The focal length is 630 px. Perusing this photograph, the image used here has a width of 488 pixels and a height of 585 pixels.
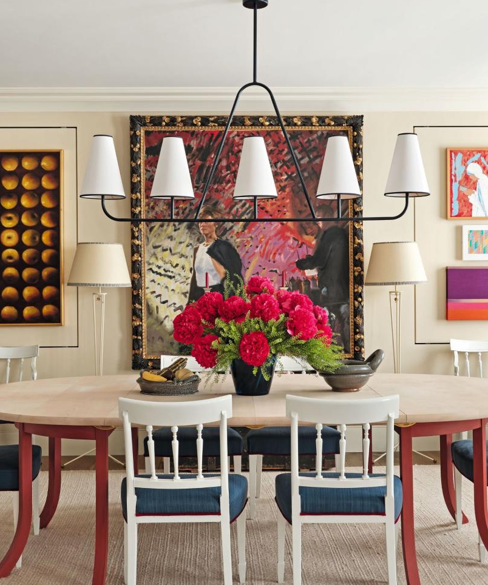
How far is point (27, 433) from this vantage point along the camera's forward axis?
2.78 metres

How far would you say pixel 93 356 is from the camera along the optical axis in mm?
5024

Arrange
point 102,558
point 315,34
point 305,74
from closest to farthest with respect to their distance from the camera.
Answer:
point 102,558 → point 315,34 → point 305,74

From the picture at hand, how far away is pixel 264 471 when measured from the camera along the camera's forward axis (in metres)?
4.54

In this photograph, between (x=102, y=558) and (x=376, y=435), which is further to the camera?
(x=376, y=435)

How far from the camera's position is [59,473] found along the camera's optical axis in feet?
11.6

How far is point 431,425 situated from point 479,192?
2.93m

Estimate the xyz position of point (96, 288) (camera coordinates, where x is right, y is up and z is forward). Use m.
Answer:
(-1.17, 0.03, 5.02)

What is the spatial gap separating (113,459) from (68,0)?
10.2ft

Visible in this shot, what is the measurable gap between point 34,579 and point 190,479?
993 millimetres

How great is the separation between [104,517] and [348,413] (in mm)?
1155

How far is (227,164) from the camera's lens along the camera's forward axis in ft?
16.5

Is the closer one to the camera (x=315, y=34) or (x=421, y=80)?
(x=315, y=34)

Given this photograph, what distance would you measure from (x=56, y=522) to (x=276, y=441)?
1.33 m

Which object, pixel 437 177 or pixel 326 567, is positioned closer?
pixel 326 567

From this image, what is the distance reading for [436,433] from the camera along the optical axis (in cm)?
269

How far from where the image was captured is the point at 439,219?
5051 millimetres

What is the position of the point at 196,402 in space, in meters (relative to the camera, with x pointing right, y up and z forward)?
(-0.18, -0.41, 2.32)

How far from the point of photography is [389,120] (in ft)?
16.6

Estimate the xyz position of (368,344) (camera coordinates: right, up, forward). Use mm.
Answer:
(1003, -417, 5070)

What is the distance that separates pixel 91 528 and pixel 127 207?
254cm

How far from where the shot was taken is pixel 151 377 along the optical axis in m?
3.07

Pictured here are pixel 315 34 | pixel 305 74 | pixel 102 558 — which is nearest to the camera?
pixel 102 558
